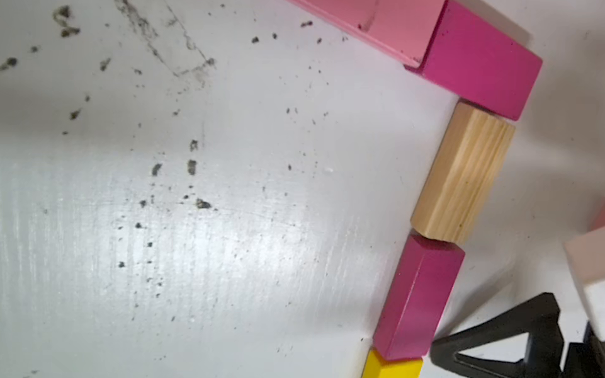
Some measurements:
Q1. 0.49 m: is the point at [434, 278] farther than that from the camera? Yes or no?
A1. no

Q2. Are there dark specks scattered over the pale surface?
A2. Yes, there are.

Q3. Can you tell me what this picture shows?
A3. Colorful blocks are lined up end to end on a pale, speckled surface, with part of a black gripper at the lower right.

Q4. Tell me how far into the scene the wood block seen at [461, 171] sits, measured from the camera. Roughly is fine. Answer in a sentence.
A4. It's about 0.18 m away.

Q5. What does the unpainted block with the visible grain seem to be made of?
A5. It seems to be made of wood.

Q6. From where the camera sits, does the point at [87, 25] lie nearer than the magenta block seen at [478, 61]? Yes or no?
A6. yes

